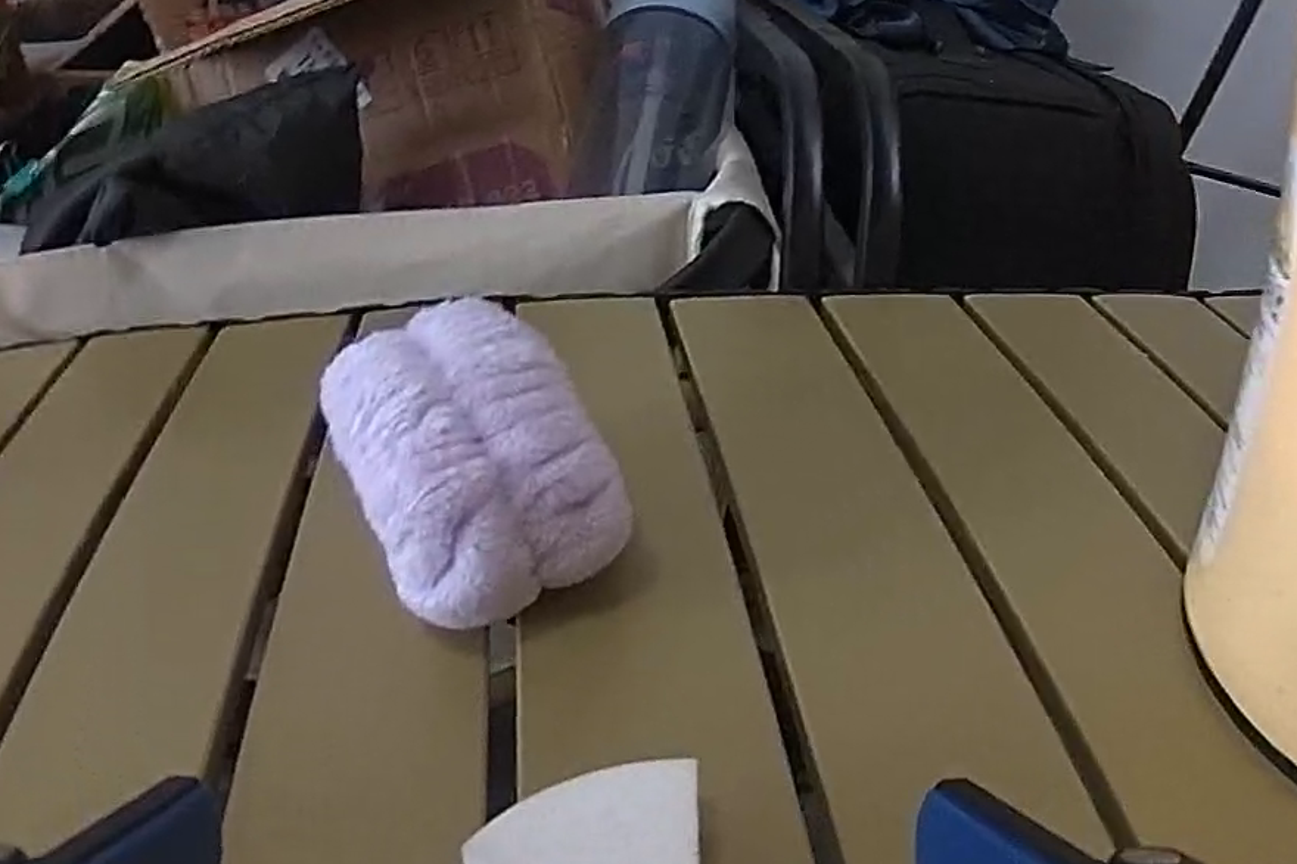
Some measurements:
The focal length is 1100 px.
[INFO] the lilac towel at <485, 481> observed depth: 22 centimetres
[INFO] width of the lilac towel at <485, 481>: 5 centimetres
